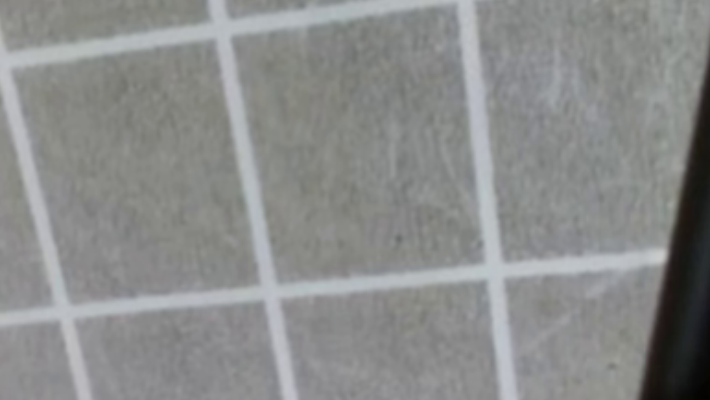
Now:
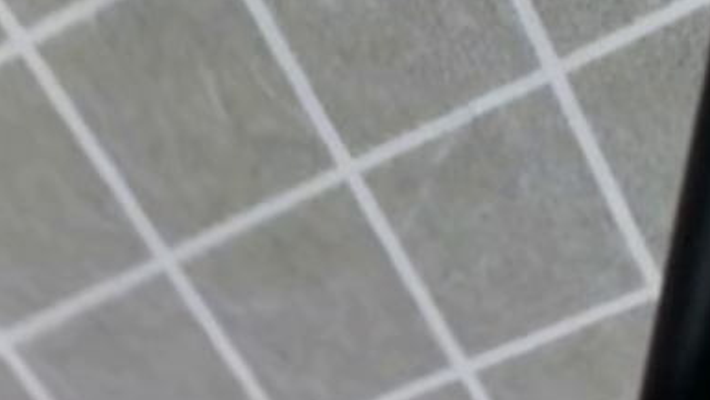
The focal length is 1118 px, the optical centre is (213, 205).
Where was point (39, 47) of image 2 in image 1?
[237, 40]
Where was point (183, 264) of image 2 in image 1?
[285, 303]
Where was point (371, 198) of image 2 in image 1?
[504, 307]
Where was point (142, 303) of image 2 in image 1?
[227, 327]
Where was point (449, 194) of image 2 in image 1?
[582, 332]
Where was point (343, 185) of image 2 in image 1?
[483, 284]
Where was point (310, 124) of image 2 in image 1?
[475, 213]
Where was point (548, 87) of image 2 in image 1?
out of view
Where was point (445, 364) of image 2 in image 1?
out of view
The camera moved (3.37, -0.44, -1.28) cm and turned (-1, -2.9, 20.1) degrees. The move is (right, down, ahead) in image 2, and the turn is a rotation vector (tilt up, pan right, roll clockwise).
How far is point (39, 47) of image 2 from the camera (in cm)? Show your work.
Match in image 1: (237, 40)
Lens distortion: small
Corrected for the turn = (237, 40) rotated by (1, 2.9, -20.1) degrees = (231, 12)
Disparity in x = 231 - 39 = 192 px
Pixels from centre = 231 - 213 = 18 px
Depth = (focal length × move right - pixels from centre × move ahead) / disparity = (1118 × 3.37 - 18 × (-1.28)) / 192 = (3767.66 - (-23.04)) / 192 = 3790.7 / 192 = 19.7 cm
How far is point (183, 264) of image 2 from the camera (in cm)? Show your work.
Match in image 1: (285, 303)
Lens distortion: small
Corrected for the turn = (285, 303) rotated by (1, 2.9, -20.1) degrees = (367, 244)
Disparity in x = 367 - 183 = 184 px
Pixels from centre = 367 - 213 = 154 px
Depth = (focal length × move right - pixels from centre × move ahead) / disparity = (1118 × 3.37 - 154 × (-1.28)) / 184 = (3767.66 - (-197.12)) / 184 = 3964.78 / 184 = 21.5 cm
